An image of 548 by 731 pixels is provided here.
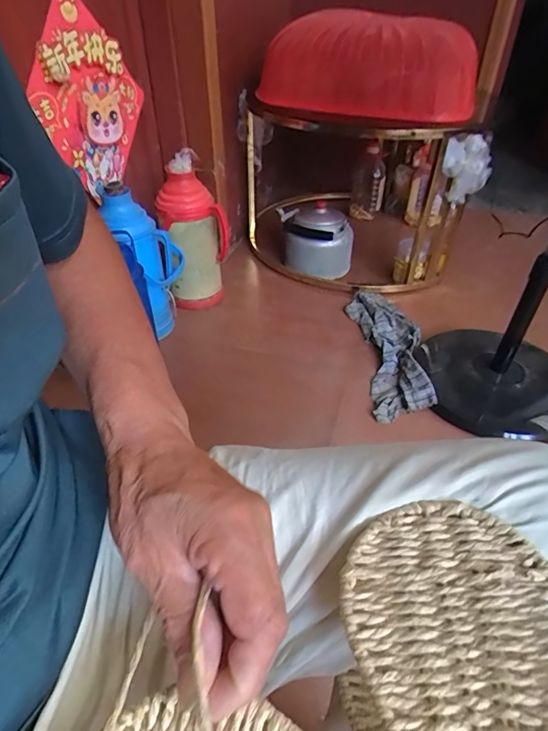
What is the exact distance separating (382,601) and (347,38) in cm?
124.2

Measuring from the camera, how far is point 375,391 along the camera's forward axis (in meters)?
1.048

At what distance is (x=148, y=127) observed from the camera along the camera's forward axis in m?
1.224

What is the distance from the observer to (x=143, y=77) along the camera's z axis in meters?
1.144

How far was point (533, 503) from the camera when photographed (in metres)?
0.264

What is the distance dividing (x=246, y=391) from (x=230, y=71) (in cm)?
98.4

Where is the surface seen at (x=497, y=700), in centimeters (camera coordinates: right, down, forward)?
(10.0, 15.0, 20.1)

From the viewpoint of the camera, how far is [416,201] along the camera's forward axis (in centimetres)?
173.3

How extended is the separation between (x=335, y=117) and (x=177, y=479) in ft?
3.992

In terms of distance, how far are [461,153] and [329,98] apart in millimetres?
369

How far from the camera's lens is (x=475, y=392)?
1026 mm

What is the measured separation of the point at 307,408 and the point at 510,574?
83.5 centimetres

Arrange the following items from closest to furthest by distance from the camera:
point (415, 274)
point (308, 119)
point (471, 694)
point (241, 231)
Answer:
point (471, 694) → point (308, 119) → point (415, 274) → point (241, 231)

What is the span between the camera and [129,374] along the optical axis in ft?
0.954

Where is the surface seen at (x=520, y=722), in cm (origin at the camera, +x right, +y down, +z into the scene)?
(10.6, 15.4, 19.4)

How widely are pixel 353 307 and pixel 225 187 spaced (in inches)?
22.39

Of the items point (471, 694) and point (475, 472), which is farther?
point (475, 472)

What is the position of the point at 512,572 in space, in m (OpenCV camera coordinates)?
(0.126, 0.109, 0.238)

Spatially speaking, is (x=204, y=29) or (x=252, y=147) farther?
(x=252, y=147)

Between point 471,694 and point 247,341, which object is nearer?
point 471,694

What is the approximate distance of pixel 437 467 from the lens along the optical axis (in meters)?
0.287

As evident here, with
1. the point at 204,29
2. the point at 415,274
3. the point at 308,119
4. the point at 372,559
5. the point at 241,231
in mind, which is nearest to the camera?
the point at 372,559

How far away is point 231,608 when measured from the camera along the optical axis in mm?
197
